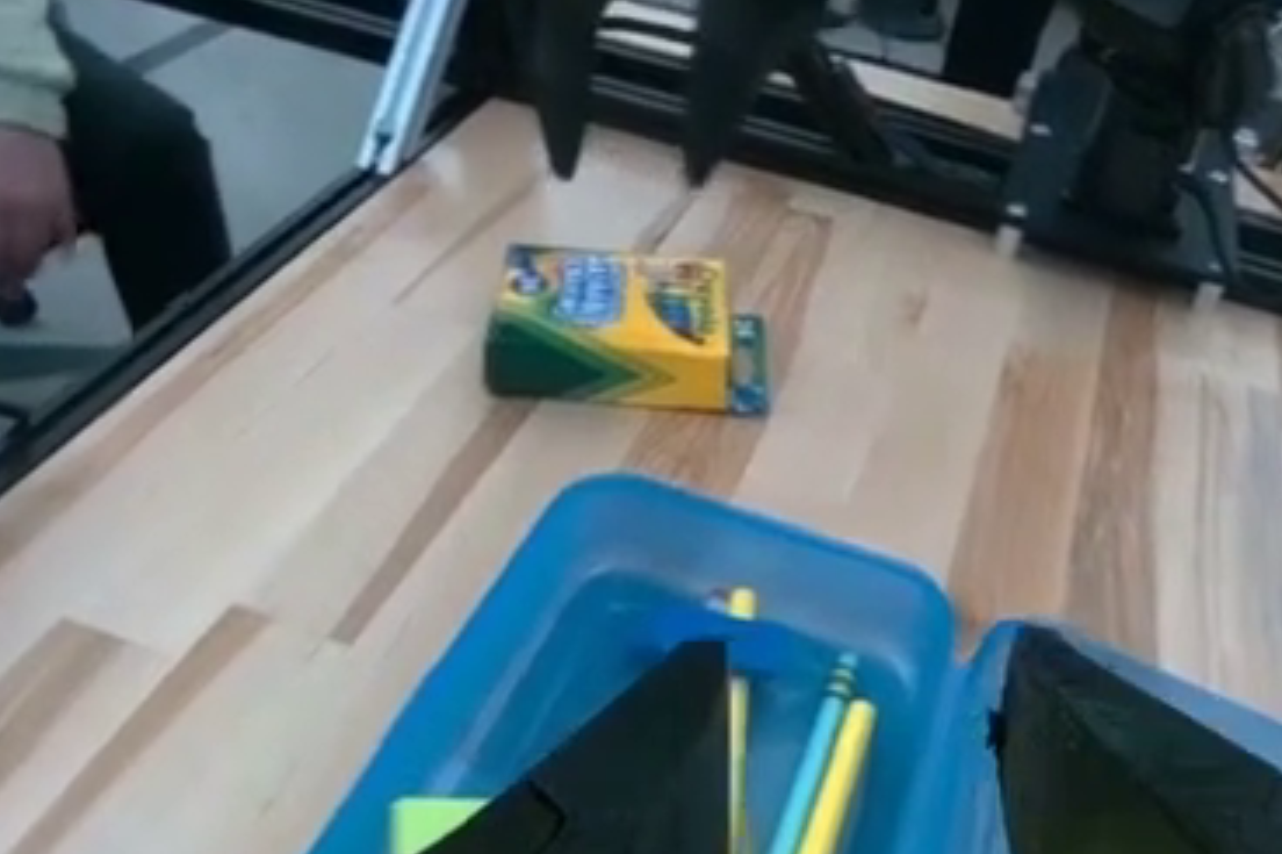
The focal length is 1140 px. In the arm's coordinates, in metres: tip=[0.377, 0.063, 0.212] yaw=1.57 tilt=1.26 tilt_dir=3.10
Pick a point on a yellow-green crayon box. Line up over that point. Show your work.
Yellow-green crayon box: pixel (618, 329)
Going straight down, the gripper lands: below the picture
Offset right in the picture: about -0.046 m
Offset up in the picture: about 0.320 m
Picture right, in the arm's axes = (cos(yaw), sin(yaw)) = (cos(1.57), sin(1.57)) = (0.001, 1.000)
Picture up, in the arm's axes = (-sin(yaw), cos(yaw)) = (-1.000, 0.001)
Move = offset right * picture right + offset up * picture up = -0.046 * (0.001, 1.000) + 0.320 * (-1.000, 0.001) = (-0.320, -0.046) m
New position = tip + move = (0.377, 0.063) + (-0.320, -0.046) = (0.057, 0.017) m
Distance to move = sqrt((-0.320)^2 + (-0.046)^2) = 0.323 m
Lined up before the move (within 0.02 m)? 0.323 >= 0.02, so no
